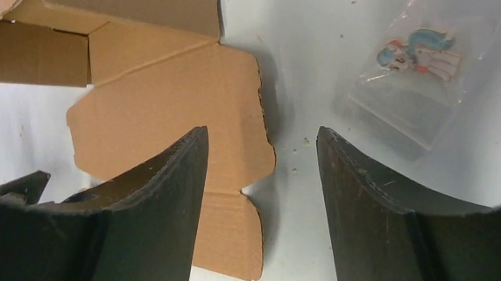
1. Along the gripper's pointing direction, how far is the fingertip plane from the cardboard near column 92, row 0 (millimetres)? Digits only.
42
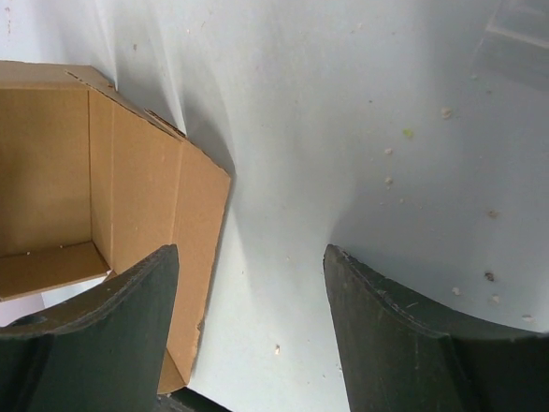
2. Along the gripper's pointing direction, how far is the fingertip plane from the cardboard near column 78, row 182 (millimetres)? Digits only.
152
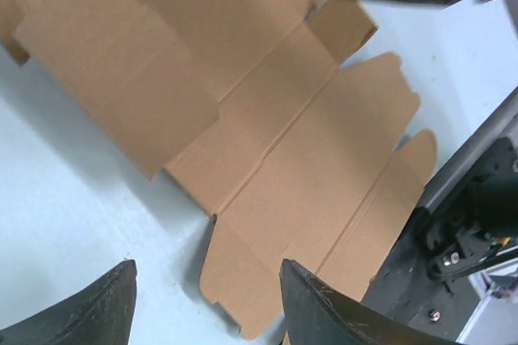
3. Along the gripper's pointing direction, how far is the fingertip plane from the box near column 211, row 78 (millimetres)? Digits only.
148
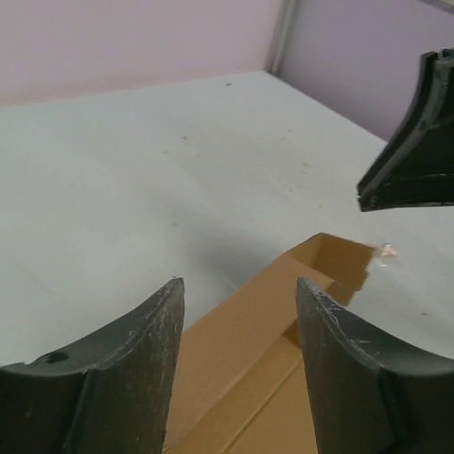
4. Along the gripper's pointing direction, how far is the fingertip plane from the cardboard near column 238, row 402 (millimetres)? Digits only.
6
